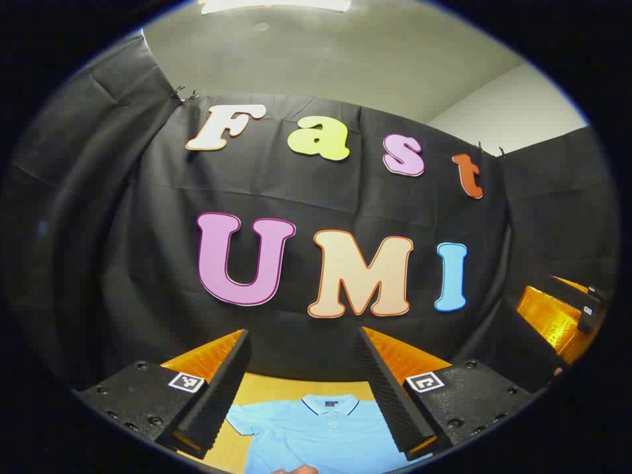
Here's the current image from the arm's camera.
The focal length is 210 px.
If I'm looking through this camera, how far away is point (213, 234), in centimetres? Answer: 57.9 centimetres.
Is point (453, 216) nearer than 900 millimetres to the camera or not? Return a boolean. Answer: True
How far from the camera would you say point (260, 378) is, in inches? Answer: 21.1 inches.
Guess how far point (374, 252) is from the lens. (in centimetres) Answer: 61.4 centimetres.
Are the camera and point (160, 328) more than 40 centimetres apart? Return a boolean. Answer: True
